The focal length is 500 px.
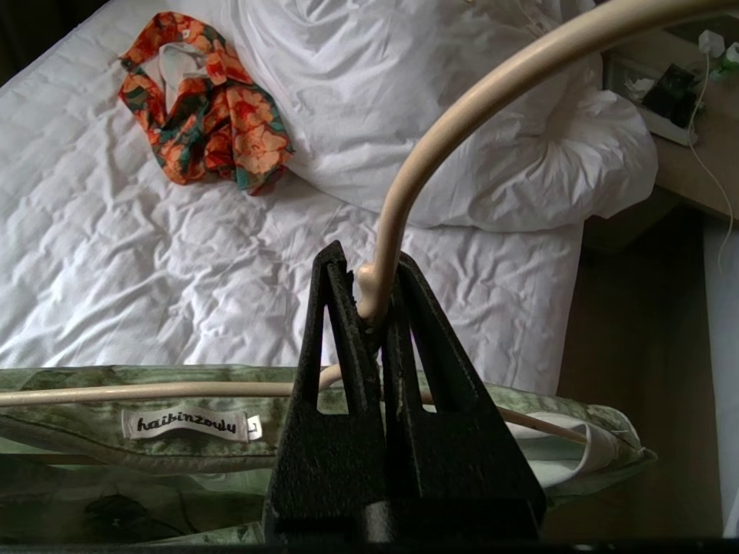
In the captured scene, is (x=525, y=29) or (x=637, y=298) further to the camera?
(x=637, y=298)

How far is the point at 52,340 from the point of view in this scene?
0.689 meters

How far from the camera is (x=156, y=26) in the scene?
3.212 ft

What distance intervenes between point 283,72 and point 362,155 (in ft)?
0.679

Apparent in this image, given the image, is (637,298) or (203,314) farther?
(637,298)

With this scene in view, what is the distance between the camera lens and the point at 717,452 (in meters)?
1.300

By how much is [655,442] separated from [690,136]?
907 mm

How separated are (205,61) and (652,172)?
985 millimetres

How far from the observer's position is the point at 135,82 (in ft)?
3.083

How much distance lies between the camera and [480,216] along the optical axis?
948 millimetres

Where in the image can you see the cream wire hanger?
[450,131]

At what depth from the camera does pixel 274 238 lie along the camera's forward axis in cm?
88.6

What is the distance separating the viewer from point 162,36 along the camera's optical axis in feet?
3.210

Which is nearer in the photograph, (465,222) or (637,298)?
(465,222)

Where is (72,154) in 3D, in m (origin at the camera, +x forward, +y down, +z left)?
(0.853, -0.223, 0.539)

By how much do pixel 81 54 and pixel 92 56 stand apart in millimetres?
22

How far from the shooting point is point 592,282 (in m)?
1.894

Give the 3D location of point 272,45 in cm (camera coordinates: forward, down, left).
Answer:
(88.9, -42.3, 17.9)
